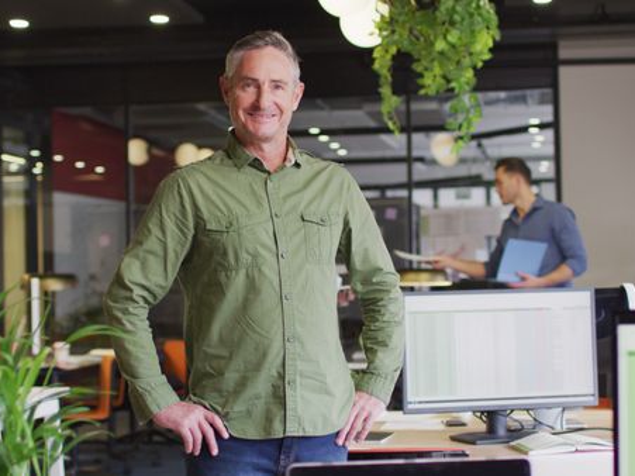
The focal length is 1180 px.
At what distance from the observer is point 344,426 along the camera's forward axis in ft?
8.64

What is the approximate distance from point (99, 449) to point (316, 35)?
3.90 meters

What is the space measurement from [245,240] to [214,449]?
0.45 metres

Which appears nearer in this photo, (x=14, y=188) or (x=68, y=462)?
(x=68, y=462)

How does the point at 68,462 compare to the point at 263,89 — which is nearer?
the point at 263,89

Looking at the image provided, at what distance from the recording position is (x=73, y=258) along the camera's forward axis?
440 inches

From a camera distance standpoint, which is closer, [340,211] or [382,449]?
[340,211]

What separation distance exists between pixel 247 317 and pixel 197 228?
23 cm

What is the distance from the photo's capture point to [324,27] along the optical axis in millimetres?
10022

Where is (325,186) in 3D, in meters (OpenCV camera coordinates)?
(0.02, -0.12, 2.67)

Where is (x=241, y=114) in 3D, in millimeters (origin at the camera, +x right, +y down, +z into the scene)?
(-165, -268, 2565)

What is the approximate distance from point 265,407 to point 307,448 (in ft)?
0.44

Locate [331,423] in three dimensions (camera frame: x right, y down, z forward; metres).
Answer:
(0.03, 0.40, 2.59)

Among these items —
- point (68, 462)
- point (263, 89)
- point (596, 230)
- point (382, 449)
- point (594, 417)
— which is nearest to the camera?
point (263, 89)

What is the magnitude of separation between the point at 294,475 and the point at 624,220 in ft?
29.1

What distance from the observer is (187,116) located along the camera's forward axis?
11.0 metres

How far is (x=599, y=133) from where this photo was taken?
10.3 metres

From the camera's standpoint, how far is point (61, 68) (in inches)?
436

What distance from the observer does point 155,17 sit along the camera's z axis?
30.8ft

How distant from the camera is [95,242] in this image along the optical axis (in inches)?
439

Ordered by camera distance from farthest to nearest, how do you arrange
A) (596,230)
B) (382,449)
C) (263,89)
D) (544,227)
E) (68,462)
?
1. (596,230)
2. (68,462)
3. (544,227)
4. (382,449)
5. (263,89)

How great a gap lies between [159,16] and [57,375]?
2928 millimetres

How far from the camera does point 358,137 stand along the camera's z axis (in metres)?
10.6
